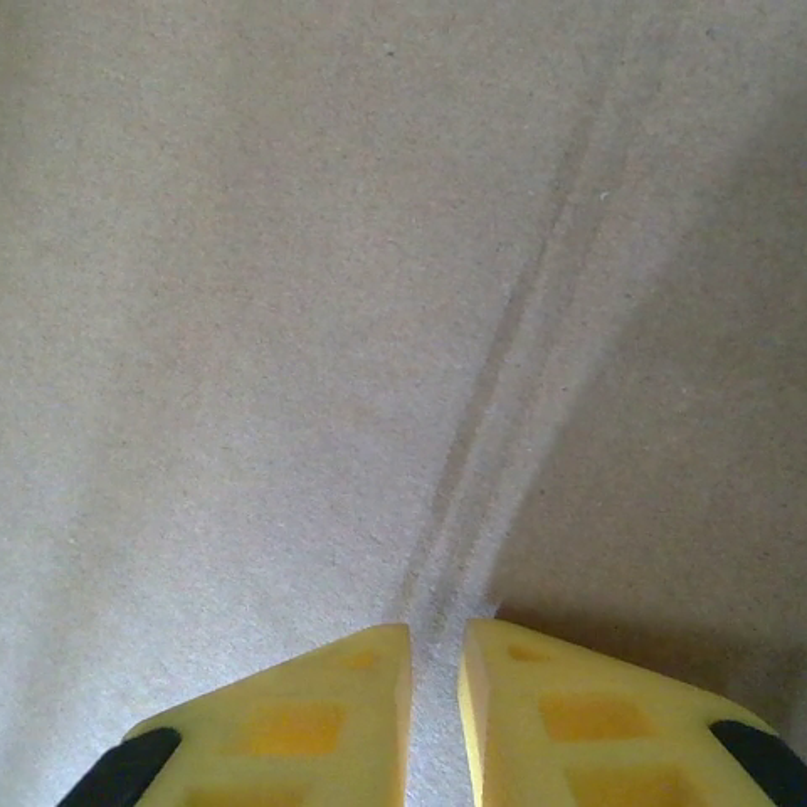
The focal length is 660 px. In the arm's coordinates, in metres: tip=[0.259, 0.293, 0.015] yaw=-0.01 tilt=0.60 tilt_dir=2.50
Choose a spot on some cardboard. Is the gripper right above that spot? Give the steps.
Cardboard: pixel (316, 320)
Spot straight below the gripper: (448, 648)
Error right in the image ~ -0.020 m
Error up in the image ~ 0.048 m
Image right, in the arm's axes = (cos(yaw), sin(yaw)) = (cos(-0.01), sin(-0.01)) = (1.000, -0.010)
Image up, in the arm's axes = (-sin(yaw), cos(yaw)) = (0.010, 1.000)
Move = error right * image right + error up * image up = -0.020 * (1.000, -0.010) + 0.048 * (0.010, 1.000) = (-0.020, 0.048) m
Target = tip + move = (0.259, 0.293) + (-0.020, 0.048) = (0.239, 0.341) m
Length of the move = sqrt((-0.020)**2 + 0.048**2) = 0.052 m
Lined up (within 0.02 m)? 0.052 >= 0.02, so no
